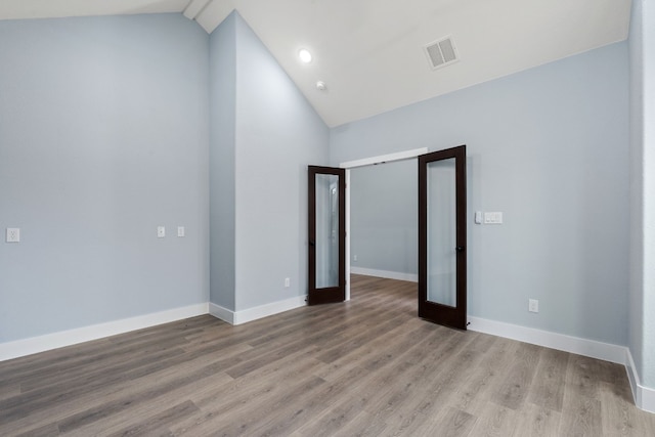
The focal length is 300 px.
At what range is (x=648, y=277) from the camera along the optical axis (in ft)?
6.30

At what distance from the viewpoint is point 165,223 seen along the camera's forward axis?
3.63 meters

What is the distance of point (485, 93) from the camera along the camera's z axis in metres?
3.36

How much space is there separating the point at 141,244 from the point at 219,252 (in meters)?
0.87

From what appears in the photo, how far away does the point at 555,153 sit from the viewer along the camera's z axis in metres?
2.92

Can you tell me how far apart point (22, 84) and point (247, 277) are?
2861mm

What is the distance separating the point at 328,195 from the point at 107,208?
2.88 meters

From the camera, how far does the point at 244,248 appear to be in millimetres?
3711

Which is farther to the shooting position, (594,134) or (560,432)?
(594,134)

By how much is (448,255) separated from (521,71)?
7.06 ft

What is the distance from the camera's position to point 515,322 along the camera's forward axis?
10.3 feet

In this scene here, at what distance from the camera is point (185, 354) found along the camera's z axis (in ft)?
9.14

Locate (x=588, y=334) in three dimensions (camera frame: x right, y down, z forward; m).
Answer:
(2.42, 1.07, 2.74)

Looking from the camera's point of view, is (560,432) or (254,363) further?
(254,363)

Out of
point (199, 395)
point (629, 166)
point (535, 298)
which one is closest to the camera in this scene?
point (199, 395)

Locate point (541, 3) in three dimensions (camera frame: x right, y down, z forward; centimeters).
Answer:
(188, -189, 261)

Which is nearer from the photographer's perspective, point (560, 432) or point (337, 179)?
point (560, 432)

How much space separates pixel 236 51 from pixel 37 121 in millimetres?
2157

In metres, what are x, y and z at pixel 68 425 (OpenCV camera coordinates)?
(-1.57, 1.25, 1.80)

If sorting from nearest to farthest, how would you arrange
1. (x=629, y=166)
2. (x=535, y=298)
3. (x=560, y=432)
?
(x=560, y=432), (x=629, y=166), (x=535, y=298)

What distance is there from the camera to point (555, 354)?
2779mm

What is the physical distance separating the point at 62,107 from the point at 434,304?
15.0 feet

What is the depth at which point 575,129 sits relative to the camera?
2.81 metres
